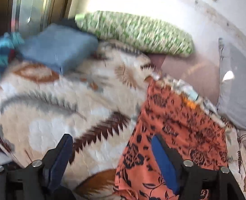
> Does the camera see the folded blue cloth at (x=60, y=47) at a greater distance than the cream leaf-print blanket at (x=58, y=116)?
yes
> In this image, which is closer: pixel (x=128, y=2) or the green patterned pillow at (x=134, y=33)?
the green patterned pillow at (x=134, y=33)
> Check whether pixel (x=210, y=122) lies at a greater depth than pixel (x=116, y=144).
yes
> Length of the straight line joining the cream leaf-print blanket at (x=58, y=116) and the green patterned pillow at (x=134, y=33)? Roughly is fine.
59 cm
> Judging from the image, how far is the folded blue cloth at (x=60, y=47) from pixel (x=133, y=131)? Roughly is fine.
41 cm
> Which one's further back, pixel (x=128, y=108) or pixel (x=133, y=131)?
pixel (x=128, y=108)
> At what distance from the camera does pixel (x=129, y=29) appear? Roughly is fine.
67 cm
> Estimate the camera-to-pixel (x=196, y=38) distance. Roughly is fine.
90 cm
